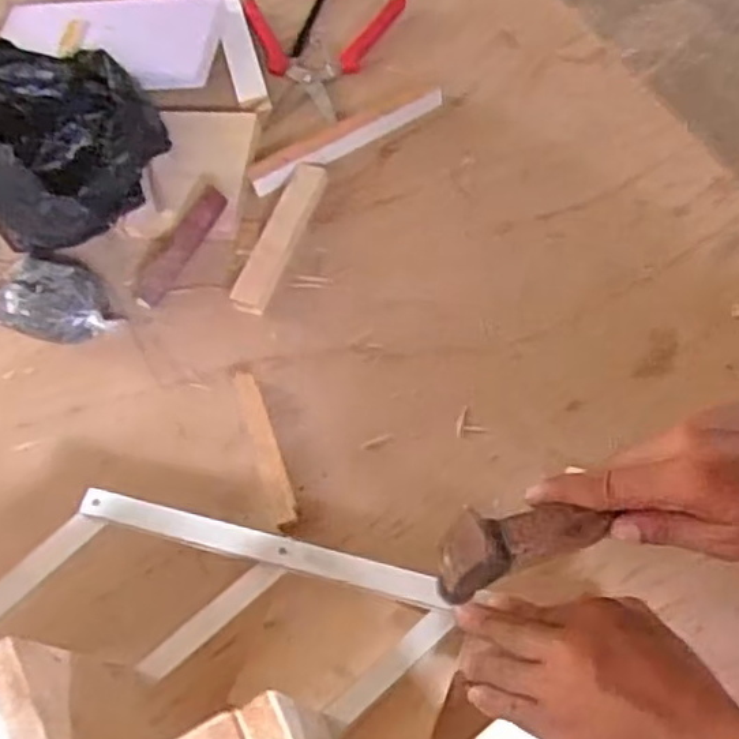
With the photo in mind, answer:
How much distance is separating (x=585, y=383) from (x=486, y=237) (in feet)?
0.49

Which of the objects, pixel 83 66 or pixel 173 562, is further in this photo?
pixel 83 66

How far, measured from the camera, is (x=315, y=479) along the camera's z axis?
605 mm

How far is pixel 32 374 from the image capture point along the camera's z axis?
0.67 metres

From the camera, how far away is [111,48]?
30.80 inches

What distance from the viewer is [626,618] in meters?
0.43

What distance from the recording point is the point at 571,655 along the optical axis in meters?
0.42

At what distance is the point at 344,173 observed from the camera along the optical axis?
2.353 ft

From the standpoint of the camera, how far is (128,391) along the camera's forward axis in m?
0.66

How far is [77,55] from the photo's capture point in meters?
0.76

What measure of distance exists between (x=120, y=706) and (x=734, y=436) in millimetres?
387

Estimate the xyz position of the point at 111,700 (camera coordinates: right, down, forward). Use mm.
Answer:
(-153, 198, 515)

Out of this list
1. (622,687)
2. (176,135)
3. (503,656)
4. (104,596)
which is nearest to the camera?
(622,687)

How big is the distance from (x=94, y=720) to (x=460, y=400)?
1.027 feet

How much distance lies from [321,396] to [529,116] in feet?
1.02

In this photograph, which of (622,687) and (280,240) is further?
(280,240)

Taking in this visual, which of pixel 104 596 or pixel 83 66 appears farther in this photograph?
pixel 83 66

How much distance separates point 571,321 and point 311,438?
0.22 metres

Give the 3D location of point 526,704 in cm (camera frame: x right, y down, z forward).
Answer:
(8.4, 17.8, 44.0)

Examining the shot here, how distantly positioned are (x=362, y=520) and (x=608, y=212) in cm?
31.9

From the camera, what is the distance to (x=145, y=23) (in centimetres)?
78.6

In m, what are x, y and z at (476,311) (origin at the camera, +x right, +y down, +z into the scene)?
(0.084, -0.045, 0.647)

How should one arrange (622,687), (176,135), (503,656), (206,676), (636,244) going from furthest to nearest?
(176,135) → (636,244) → (206,676) → (503,656) → (622,687)
